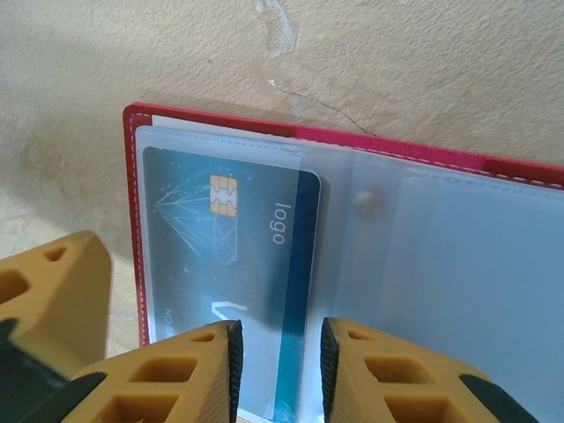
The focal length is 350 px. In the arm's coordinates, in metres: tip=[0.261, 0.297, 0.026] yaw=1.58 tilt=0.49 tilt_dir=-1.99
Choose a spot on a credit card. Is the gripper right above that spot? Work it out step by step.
Credit card: at (227, 246)
Spot straight below the gripper: (292, 322)
Error right in the image ≈ -0.019 m
Error up in the image ≈ 0.021 m
Image right, in the arm's axes = (cos(yaw), sin(yaw)) = (cos(1.58), sin(1.58)) = (-0.009, 1.000)
Image up, in the arm's axes = (-sin(yaw), cos(yaw)) = (-1.000, -0.009)
Move = error right × image right + error up × image up = -0.019 × (-0.009, 1.000) + 0.021 × (-1.000, -0.009) = (-0.021, -0.019) m
Target = tip + move = (0.261, 0.297) + (-0.021, -0.019) = (0.240, 0.278) m
Length of the move = √((-0.021)² + (-0.019)²) = 0.028 m
Lined up (within 0.02 m)? 0.028 ≥ 0.02, so no
